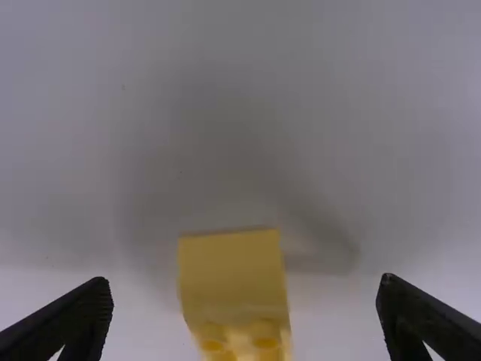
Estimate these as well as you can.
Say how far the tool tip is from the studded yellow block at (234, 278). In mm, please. Around 12mm to the studded yellow block at (234, 278).
